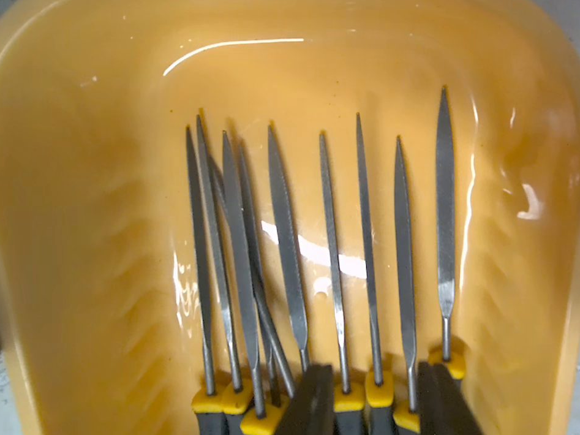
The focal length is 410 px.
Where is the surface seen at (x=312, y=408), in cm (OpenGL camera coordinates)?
(0.6, -3.5, -8.9)

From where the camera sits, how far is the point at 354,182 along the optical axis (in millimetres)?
170

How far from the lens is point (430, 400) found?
84 millimetres

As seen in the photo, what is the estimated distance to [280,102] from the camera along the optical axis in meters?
0.162

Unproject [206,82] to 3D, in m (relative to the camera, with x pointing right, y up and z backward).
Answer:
(-0.031, 0.050, -0.164)

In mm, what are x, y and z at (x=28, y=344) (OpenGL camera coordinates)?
(-71, -31, -136)

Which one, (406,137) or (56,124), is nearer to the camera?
(56,124)

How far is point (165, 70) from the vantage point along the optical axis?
0.163m

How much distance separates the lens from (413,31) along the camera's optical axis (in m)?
0.144

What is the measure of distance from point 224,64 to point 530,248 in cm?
13.1

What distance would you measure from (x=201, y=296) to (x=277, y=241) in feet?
0.134

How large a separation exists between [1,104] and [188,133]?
6.4 cm

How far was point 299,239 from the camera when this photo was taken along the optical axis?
18.3 cm

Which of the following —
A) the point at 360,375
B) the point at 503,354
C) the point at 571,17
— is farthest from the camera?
the point at 360,375

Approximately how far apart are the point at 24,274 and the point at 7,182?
0.025m

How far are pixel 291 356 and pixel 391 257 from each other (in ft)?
0.214

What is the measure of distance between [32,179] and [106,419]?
3.40 inches

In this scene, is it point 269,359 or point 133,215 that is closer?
point 133,215

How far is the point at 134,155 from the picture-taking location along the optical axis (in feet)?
0.559

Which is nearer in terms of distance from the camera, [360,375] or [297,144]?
[297,144]

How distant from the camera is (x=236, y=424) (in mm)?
208

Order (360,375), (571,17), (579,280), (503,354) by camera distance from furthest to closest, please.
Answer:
1. (360,375)
2. (503,354)
3. (571,17)
4. (579,280)

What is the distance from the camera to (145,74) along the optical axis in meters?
0.162
